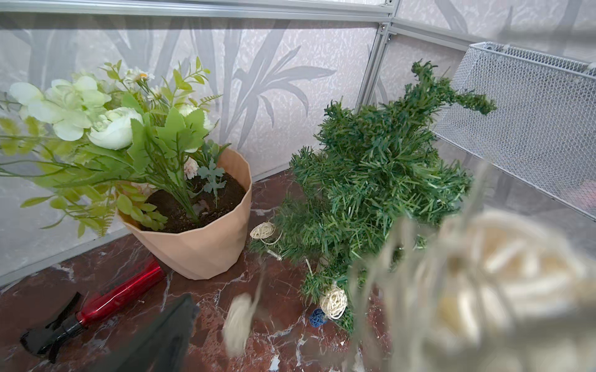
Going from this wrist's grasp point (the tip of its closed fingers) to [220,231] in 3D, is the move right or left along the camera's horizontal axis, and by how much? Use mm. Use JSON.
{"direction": "left", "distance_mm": 112}

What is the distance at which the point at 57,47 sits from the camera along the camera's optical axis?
0.286 meters

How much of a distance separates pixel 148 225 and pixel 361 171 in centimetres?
30.3

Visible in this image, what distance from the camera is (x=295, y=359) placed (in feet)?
1.121

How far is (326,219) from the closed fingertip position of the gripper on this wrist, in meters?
0.128

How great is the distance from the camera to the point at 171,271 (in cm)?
41.3

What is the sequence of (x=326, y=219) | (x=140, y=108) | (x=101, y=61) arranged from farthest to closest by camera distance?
(x=101, y=61)
(x=140, y=108)
(x=326, y=219)

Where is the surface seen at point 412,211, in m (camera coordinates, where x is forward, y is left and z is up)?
(0.200, -0.111, -0.024)

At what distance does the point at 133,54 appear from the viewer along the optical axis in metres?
0.336

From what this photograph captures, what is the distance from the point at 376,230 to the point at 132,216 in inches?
12.20

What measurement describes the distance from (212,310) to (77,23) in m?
0.453

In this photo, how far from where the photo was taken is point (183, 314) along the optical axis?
8.5 centimetres

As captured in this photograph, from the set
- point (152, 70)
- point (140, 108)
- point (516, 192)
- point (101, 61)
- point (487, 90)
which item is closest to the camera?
point (140, 108)

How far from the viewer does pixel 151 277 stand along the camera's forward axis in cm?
37.0

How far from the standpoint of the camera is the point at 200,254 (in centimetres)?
31.8

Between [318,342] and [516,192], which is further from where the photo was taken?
[516,192]

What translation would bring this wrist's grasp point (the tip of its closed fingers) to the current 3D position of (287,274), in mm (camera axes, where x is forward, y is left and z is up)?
(341, 20, -124)

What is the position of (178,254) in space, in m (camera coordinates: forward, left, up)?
(0.305, 0.173, -0.095)

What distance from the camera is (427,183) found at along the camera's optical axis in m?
0.213

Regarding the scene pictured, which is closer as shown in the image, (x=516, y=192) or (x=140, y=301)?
(x=140, y=301)

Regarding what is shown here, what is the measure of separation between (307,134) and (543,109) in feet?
1.793

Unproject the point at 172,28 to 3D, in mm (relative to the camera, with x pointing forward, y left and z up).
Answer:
(347, 207, 245)

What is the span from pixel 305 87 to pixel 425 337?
1.966 ft

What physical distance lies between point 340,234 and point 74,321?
422mm

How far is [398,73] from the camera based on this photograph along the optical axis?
0.646 metres

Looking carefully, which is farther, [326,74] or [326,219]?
[326,74]

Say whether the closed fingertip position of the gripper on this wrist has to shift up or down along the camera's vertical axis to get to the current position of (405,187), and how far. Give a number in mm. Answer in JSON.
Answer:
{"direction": "up", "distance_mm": 49}
